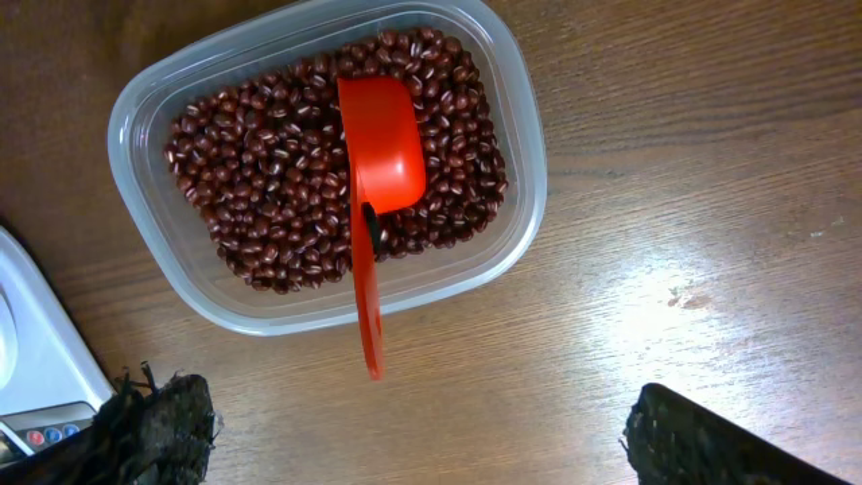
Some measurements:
> The scale at pixel (x=55, y=385), left of the hand or right of it?
left
> What's the fingertip-to-target distance if the target is the scoop at pixel (x=379, y=119)?
11.0 cm
> What depth would a depth sensor at the camera report for the scale at pixel (x=55, y=385)?
27.2 cm
